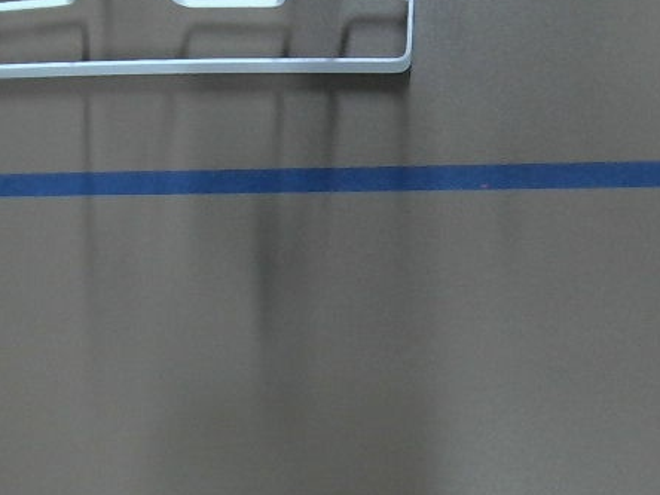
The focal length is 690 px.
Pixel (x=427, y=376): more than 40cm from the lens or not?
No.
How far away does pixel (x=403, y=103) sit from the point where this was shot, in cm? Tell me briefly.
I'd say 27.5cm.
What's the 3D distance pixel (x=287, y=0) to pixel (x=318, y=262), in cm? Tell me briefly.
10.7cm or so.
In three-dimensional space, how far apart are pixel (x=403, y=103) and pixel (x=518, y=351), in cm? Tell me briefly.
About 10.8cm apart.
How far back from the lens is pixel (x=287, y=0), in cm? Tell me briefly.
Somewhere near 28.0cm.
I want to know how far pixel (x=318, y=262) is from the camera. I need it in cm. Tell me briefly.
Pixel (x=318, y=262) sits about 27.9cm away.
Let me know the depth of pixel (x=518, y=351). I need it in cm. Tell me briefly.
That's 26.9cm.
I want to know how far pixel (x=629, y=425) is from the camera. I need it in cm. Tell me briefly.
26.4cm from the camera.
